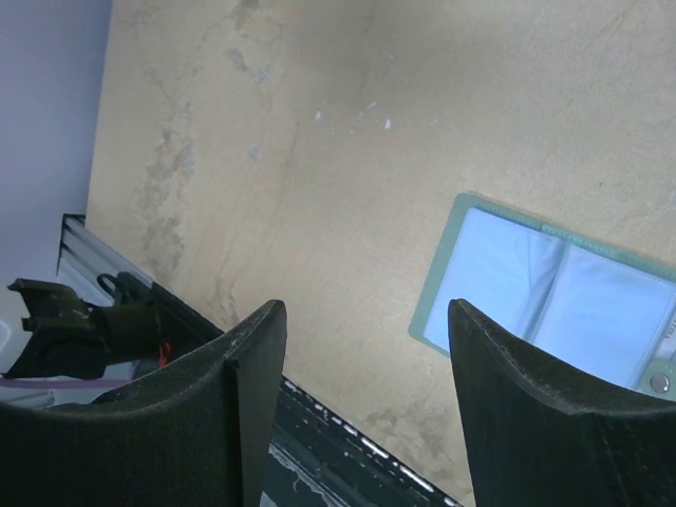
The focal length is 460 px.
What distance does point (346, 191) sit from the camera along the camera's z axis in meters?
0.36

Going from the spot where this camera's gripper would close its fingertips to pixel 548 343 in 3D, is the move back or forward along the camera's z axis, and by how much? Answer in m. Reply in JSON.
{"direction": "forward", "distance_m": 0.108}

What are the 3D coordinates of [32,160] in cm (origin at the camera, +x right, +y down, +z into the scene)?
(-41.6, -12.7, 65.3)

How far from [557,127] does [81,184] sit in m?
0.68

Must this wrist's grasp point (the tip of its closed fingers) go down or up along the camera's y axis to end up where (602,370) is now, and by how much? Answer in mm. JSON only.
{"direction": "down", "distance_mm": 46}

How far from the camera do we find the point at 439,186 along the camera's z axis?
306 mm

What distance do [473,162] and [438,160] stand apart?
0.083ft

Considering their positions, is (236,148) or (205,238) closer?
(236,148)

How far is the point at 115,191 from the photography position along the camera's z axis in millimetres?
617

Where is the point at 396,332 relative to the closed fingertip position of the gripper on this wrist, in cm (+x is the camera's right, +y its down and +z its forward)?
(3.4, 4.0, 18.2)

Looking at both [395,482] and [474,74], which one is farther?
[395,482]

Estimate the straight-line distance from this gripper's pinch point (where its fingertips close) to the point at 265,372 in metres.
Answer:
0.04

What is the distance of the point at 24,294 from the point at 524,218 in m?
0.42

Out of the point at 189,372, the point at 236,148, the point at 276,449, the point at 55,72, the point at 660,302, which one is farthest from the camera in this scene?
the point at 55,72

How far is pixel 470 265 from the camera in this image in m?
0.29

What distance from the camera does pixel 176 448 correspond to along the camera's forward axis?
0.07 metres

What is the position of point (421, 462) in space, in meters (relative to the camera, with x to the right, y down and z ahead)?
(0.060, 0.148, 0.319)

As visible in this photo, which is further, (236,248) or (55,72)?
(55,72)

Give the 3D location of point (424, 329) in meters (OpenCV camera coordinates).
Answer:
(0.060, 0.053, 0.315)

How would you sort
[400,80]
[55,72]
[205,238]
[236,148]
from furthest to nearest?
[55,72]
[205,238]
[236,148]
[400,80]

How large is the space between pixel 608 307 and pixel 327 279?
207mm

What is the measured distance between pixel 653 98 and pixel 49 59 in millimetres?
696

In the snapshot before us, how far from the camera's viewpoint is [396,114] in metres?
0.33

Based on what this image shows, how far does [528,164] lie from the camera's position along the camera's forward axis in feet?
0.88

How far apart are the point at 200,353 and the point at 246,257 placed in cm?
34.7

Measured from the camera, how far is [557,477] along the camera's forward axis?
0.06 meters

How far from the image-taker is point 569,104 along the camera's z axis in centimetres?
25.1
